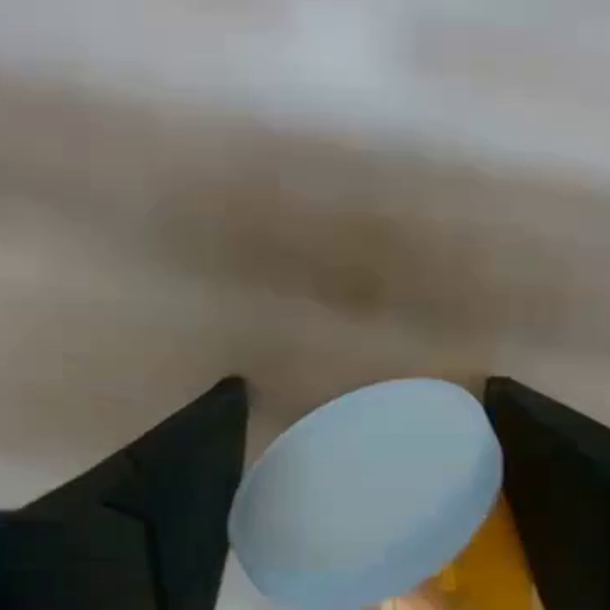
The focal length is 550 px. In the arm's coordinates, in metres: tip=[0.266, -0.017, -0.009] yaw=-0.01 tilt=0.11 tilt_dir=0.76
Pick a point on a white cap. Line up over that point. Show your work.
White cap: pixel (368, 492)
Going straight down, the gripper lands at: (362, 405)
Error right in the image ≈ -0.002 m
Error up in the image ≈ -0.010 m
Image right, in the arm's axes = (cos(yaw), sin(yaw)) = (cos(-0.01), sin(-0.01)) = (1.000, -0.010)
Image up, in the arm's axes = (-sin(yaw), cos(yaw)) = (0.010, 1.000)
Move = error right × image right + error up × image up = -0.002 × (1.000, -0.010) + (-0.010) × (0.010, 1.000) = (-0.002, -0.010) m
New position = tip + move = (0.266, -0.017) + (-0.002, -0.010) = (0.264, -0.027) m
Distance to move = √((-0.002)² + (-0.010)²) = 0.010 m
Lined up already (within 0.02 m)? 0.010 < 0.02, so yes
